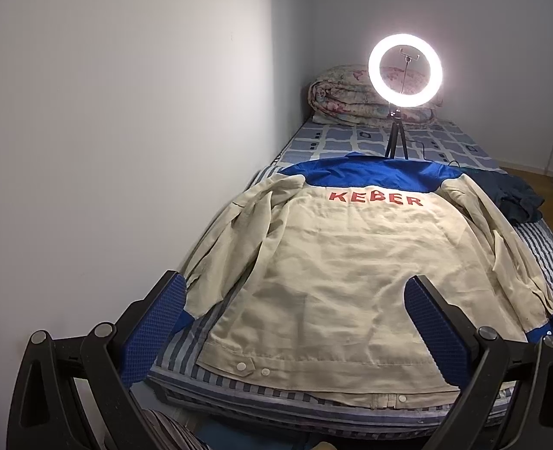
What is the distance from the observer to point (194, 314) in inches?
17.54

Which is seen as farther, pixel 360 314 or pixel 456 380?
pixel 360 314

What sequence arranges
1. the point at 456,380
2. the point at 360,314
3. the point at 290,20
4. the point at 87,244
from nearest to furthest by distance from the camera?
the point at 456,380 < the point at 87,244 < the point at 360,314 < the point at 290,20

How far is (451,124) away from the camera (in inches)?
58.91

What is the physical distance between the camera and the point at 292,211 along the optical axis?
0.681 metres

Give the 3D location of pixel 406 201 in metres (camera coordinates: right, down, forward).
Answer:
(0.378, -0.064, 0.704)

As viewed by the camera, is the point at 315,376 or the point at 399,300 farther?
the point at 399,300

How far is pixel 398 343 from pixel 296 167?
2.096 ft

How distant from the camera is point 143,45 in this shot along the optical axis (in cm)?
33.1

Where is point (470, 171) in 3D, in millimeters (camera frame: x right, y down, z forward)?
(633, -161, 685)

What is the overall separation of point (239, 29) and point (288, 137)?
25.80 inches

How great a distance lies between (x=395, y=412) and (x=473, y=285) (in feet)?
1.013

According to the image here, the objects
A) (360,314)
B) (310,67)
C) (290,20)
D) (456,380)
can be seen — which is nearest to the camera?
(456,380)

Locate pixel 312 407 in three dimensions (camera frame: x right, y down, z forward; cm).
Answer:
(4.6, 26.2, 31.1)

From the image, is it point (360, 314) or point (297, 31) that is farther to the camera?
point (297, 31)

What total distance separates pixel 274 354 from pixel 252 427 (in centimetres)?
16.8

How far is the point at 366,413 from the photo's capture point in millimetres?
287

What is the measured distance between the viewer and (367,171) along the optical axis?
2.706ft

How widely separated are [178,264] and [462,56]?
7.113ft

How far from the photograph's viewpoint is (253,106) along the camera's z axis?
80.6 centimetres

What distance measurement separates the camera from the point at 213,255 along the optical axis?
0.564 metres

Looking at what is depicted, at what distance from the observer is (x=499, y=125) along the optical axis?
1467mm

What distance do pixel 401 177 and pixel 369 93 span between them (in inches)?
29.04
